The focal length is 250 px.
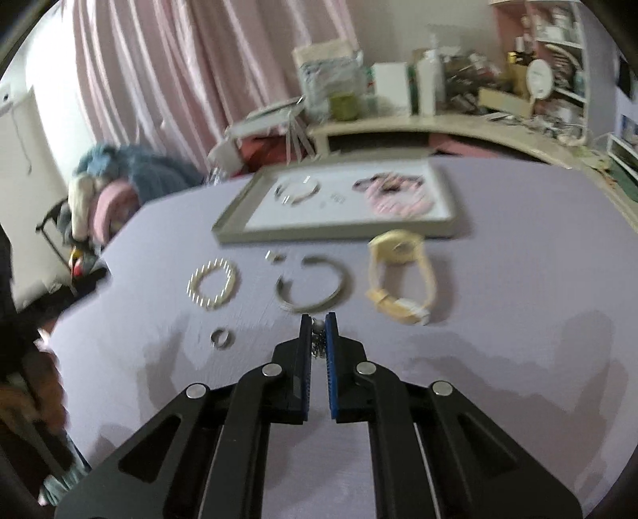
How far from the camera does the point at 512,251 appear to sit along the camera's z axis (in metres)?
0.204

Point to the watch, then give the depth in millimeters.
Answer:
(399, 308), 177 millimeters

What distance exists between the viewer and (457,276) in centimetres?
20.4

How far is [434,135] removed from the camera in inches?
24.77

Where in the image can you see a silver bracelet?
(299, 192)

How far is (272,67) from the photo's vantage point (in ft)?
2.547

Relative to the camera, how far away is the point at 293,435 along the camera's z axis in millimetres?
140

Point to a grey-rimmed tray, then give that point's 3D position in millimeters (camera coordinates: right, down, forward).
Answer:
(331, 232), at (14, -29, 262)

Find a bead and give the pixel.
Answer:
(318,343)

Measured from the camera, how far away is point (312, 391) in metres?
0.163

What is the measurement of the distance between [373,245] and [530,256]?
18.1cm

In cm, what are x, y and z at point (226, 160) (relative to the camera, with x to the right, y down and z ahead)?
(-28.3, -30.3, 67.5)

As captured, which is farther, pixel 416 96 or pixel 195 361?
pixel 416 96

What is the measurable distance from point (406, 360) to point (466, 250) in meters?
0.136

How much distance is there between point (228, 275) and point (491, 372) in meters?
0.274

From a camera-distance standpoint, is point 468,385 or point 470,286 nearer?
point 468,385

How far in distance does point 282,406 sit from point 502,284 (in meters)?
0.220

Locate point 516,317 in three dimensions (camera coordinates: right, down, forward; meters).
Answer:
(0.170, 0.050, 0.156)

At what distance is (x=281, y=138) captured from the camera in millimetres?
855

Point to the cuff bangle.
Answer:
(339, 280)

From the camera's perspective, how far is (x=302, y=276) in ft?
0.817

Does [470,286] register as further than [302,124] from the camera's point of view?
No

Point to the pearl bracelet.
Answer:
(195, 286)
